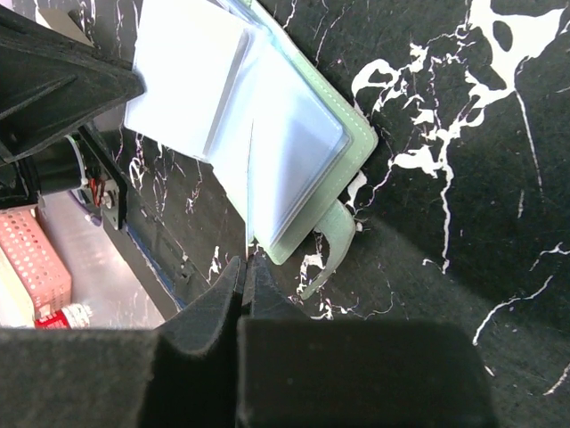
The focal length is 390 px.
What distance is the surface at (340,60) from the camera at, in m?
Answer:
about 0.169 m
What distance is the surface at (568,315) from the camera at, in m?
Answer:
about 0.133 m
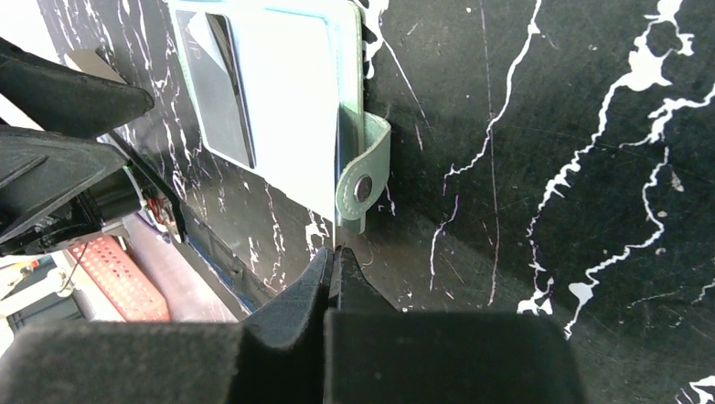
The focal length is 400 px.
What distance is the surface at (709,54) from the camera at, in m?
Answer:
about 0.085 m
What distance is the surface at (151,225) from the camera at, in m?
Answer:
about 0.573 m
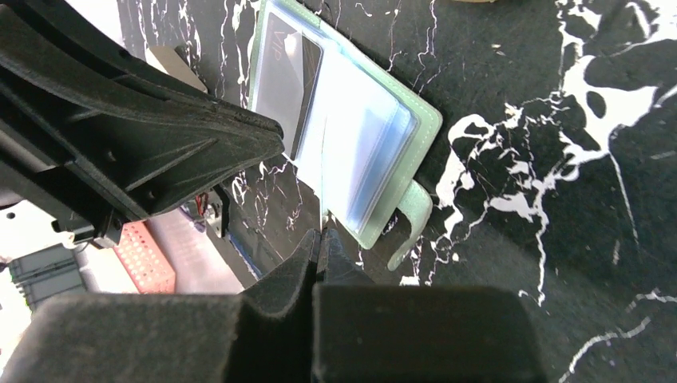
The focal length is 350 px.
What distance is the surface at (568,41) from the camera at, in m?
Answer:
about 0.120 m
What distance is the surface at (61,22) from the camera at, in m?
Answer:
about 0.136 m
